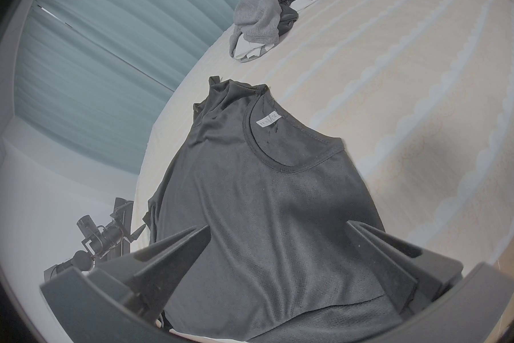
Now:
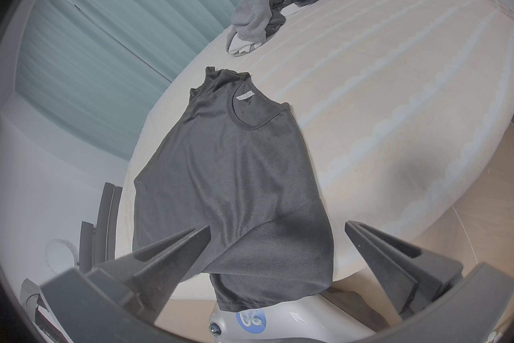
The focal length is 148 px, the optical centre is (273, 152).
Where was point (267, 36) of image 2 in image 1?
[280, 35]
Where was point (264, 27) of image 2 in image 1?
[276, 25]
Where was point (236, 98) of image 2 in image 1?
[255, 122]
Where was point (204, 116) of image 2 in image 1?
[215, 142]
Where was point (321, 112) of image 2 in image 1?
[390, 154]
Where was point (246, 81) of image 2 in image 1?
[264, 96]
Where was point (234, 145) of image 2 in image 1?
[264, 193]
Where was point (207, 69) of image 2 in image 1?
[211, 79]
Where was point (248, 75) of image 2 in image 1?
[265, 87]
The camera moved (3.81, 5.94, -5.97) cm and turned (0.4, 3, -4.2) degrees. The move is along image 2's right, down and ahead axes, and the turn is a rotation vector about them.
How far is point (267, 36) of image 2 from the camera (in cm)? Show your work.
Match in image 1: (280, 35)
Lens distortion: too large to triangulate
Depth ≈ 36.7 cm
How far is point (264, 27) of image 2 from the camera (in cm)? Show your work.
Match in image 1: (276, 25)
Lens distortion: too large to triangulate
Depth ≈ 32.9 cm
